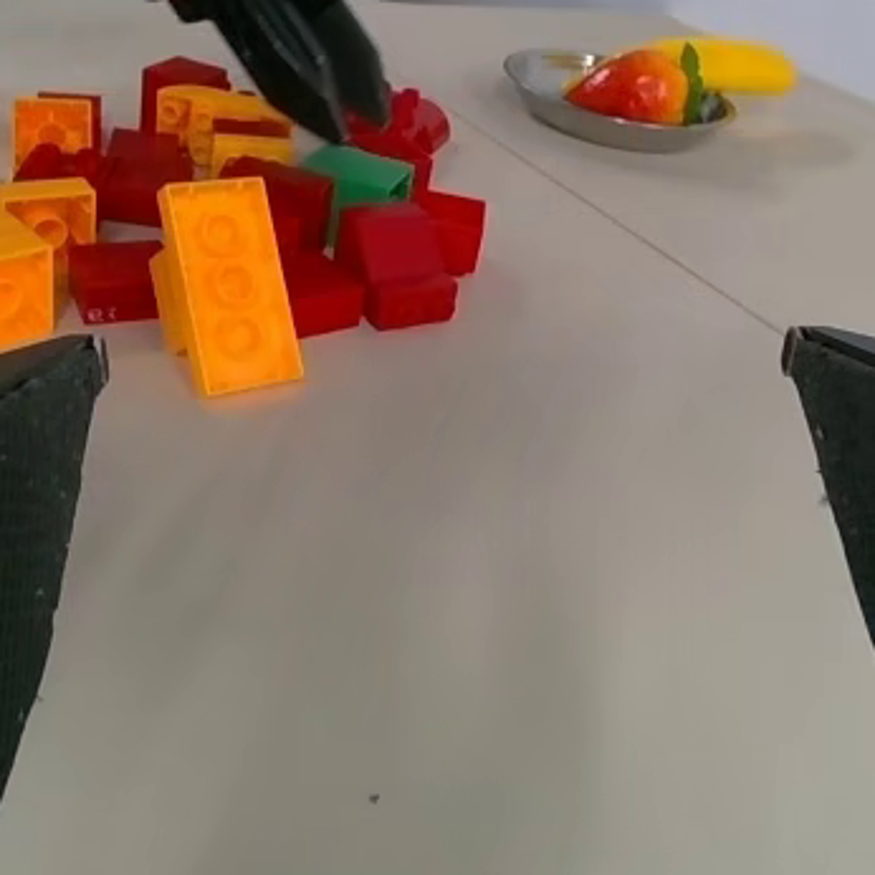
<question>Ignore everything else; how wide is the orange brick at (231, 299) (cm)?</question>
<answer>It measures about 3.5 cm.</answer>
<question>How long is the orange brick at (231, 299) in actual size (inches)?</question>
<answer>I'd put the orange brick at (231, 299) at 2.5 in.</answer>
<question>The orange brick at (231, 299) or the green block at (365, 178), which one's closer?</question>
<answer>The orange brick.</answer>
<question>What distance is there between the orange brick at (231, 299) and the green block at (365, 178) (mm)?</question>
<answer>The distance is about 107 mm.</answer>
